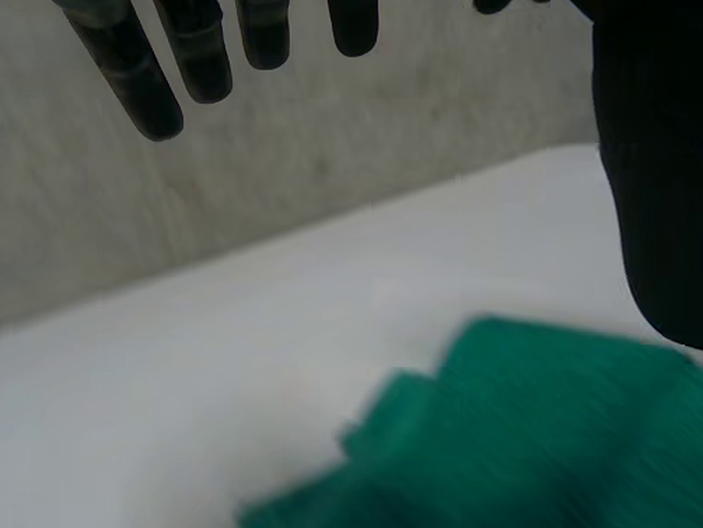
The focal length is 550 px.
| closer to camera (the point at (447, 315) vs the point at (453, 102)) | point at (447, 315) |
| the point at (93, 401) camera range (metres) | 0.401 |
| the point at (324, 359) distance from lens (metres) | 0.385 |
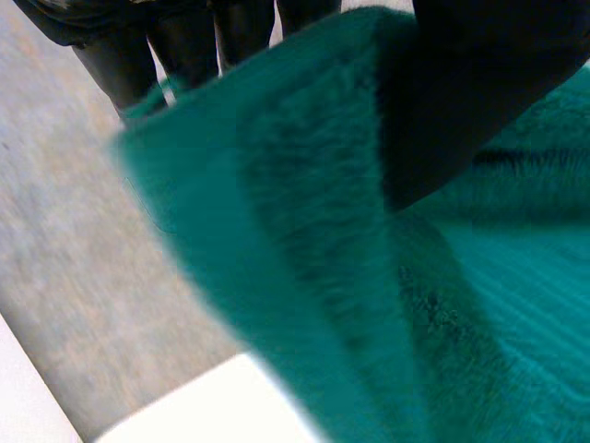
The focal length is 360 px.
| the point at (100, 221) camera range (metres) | 0.578 |
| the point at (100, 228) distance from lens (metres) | 0.578 |
